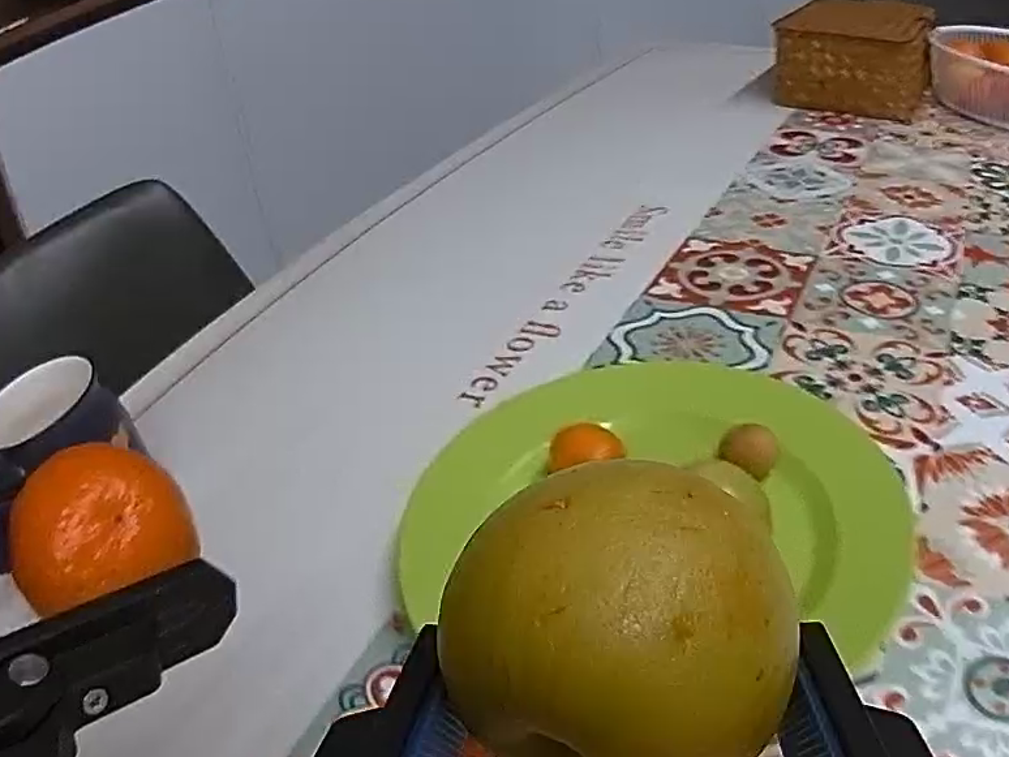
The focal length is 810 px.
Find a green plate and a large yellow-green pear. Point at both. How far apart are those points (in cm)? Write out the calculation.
Green plate: at (838, 497), depth ≈ 34.4 cm
Large yellow-green pear: at (621, 614), depth ≈ 8.7 cm
Gap in the image plane ≈ 9.6 cm
Depth gap = 34.4 − 8.7 = 25.7 cm
Distance = √(gap in the image plane² + depth gap²) = √(9.6² + 25.7²) = 27.4 cm
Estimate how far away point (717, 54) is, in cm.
103.9
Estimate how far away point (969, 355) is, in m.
0.45
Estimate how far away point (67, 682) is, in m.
0.10
